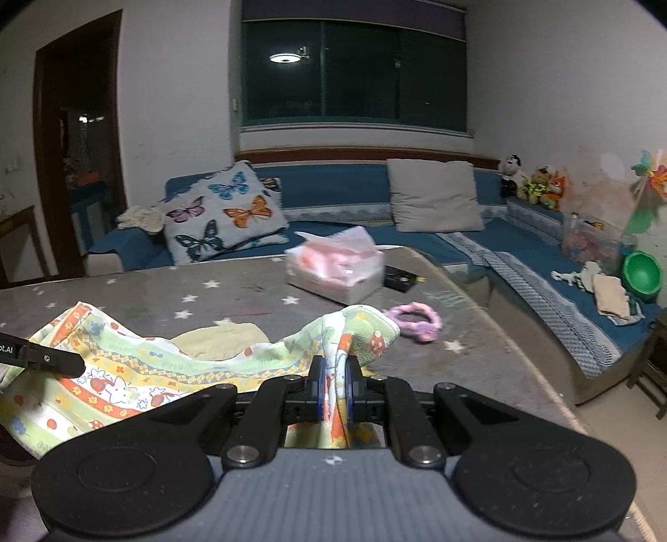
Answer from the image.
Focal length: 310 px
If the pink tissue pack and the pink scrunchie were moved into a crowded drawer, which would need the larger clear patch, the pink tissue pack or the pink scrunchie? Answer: The pink tissue pack.
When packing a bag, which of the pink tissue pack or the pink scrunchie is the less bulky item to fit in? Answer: The pink scrunchie.
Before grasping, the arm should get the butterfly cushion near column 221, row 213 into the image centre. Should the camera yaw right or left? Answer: Left.
